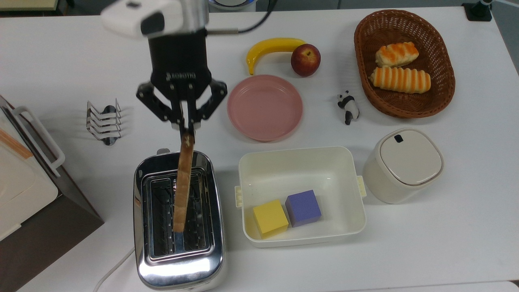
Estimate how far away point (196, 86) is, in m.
0.510
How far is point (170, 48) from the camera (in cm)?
45.2
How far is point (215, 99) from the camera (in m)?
0.523
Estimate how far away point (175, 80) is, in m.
0.501
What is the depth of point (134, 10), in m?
0.399
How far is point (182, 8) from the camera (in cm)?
42.2
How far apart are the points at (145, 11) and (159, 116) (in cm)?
16.9
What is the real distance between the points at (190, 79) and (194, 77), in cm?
0.7
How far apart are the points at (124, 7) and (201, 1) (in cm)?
8.9
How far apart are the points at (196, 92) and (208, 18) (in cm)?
10.5
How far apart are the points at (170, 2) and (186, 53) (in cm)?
6.7
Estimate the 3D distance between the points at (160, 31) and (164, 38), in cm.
3.1
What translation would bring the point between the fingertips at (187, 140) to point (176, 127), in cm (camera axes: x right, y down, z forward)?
-1.3, -2.0, -2.3
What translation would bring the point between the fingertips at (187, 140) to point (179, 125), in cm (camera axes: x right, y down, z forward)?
-0.7, -2.2, -2.9
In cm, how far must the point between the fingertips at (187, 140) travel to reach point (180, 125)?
3.8
